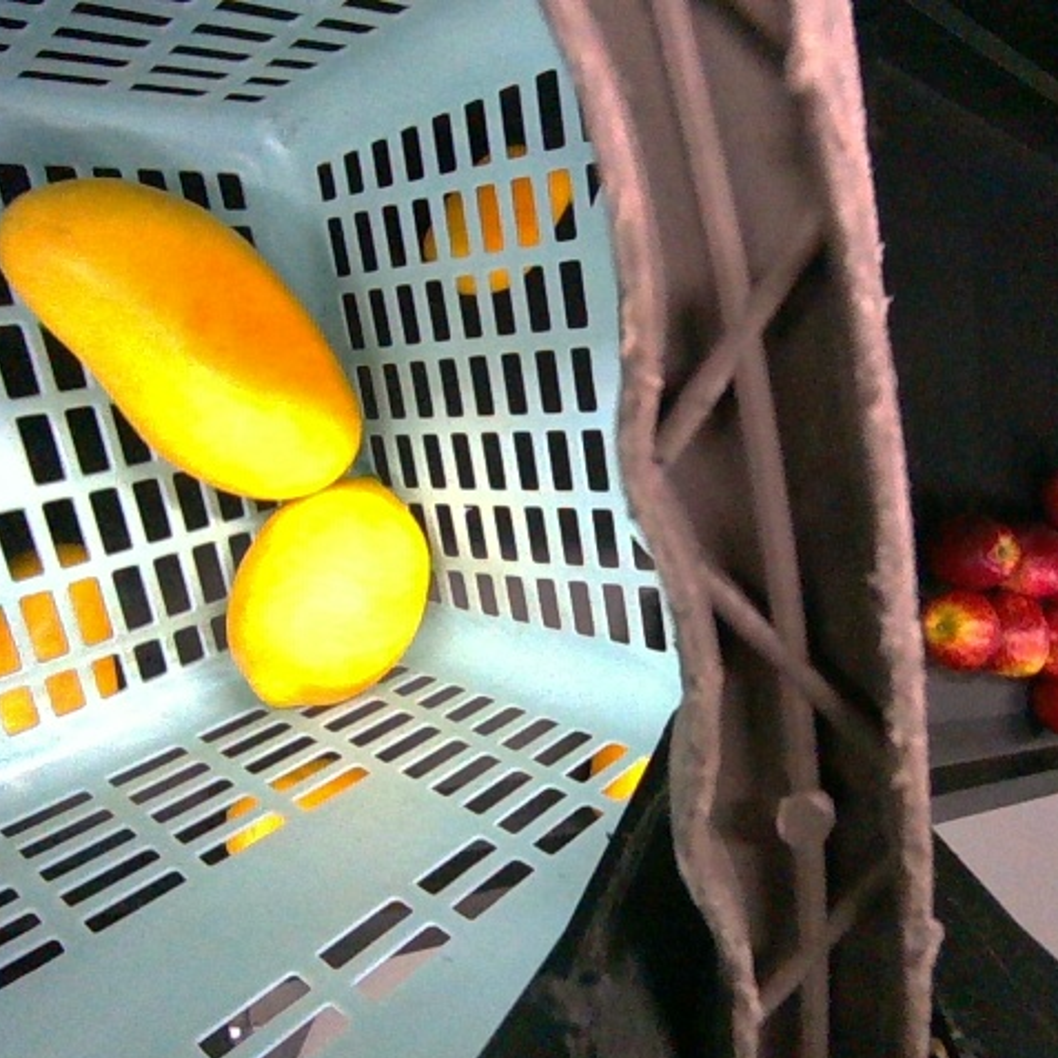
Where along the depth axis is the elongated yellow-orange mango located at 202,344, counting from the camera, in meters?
0.232 m

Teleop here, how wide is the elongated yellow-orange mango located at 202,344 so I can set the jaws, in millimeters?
57 mm

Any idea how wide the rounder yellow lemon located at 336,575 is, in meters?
0.068 m

